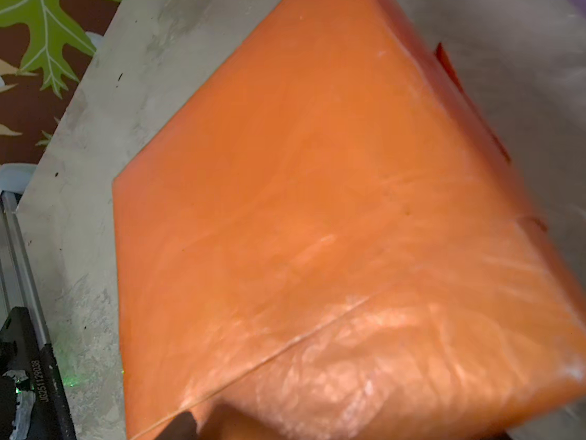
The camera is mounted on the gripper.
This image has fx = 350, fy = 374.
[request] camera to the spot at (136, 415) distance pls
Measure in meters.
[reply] approximately 0.12 meters
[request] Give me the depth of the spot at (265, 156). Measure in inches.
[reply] approximately 5 inches
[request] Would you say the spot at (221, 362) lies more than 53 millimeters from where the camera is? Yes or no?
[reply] yes
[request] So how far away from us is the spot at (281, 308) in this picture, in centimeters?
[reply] approximately 10 centimeters
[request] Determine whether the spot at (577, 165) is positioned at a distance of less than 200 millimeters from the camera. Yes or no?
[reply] yes
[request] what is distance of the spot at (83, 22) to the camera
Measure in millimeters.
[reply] approximately 482 millimeters
